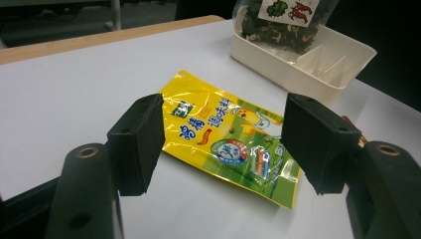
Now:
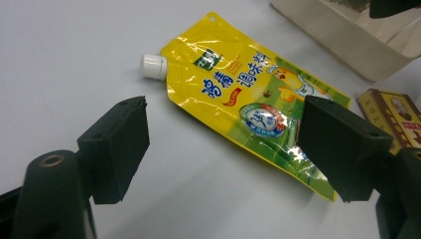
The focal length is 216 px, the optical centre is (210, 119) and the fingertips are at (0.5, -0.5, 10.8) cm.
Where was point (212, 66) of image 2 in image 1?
[187, 113]
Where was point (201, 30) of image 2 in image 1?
[175, 86]
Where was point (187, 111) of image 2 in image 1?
[169, 153]
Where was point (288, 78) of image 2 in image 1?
[248, 115]
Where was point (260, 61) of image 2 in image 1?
[225, 104]
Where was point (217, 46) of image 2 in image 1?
[189, 97]
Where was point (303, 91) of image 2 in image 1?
[261, 124]
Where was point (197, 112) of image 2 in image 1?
[177, 152]
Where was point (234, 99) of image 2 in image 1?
[206, 138]
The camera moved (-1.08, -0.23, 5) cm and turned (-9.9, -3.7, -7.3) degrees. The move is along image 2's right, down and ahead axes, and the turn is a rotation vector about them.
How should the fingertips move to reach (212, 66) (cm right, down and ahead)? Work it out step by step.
Same point in image 1: (187, 113)
Lens distortion: small
Without the rotation = (187, 113) rotated by (9.9, 3.7, 7.3) degrees = (204, 73)
Disparity in x = 204 − 212 = -8 px, too small to triangulate
Estimated depth ≈ 22.9 cm
Right of the camera = (x − centre x) × depth / focal length = (212 − 210) × 22.9 / 216 = 0.2 cm
Down from the camera = (y − centre y) × depth / focal length = (66 − 119) × 22.9 / 216 = -5.6 cm
Offset = (right, down, depth) − fingertips = (0.2, -5.6, 22.9) − (0.5, -0.5, 10.8) = (-0.3, -5.1, 12.1) cm
Would closing now pinch that exact spot? no
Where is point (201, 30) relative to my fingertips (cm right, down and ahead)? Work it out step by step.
Same point in image 1: (175, 86)
Lens distortion: small
Without the rotation = (175, 86) rotated by (9.9, 3.7, 7.3) degrees = (195, 43)
Disparity in y = 43 − 30 = 13 px
Pixels from centre = 43 − 119 = -76 px
Depth = (focal length × move down − pixels from centre × move ahead) / disparity = (216 × (-0.23) − (-76) × 5) / 13 = (-49.68 − (-380)) / 13 = 330.32 / 13 = 25.4 cm
Right of the camera = (x − centre x) × depth / focal length = (201 − 210) × 25.4 / 216 = -1.1 cm
Down from the camera = (y − centre y) × depth / focal length = (30 − 119) × 25.4 / 216 = -10.5 cm
Offset = (right, down, depth) − fingertips = (-1.1, -10.5, 25.4) − (0.5, -0.5, 10.8) = (-1.6, -10.0, 14.6) cm
Would closing now pinch that exact spot? no
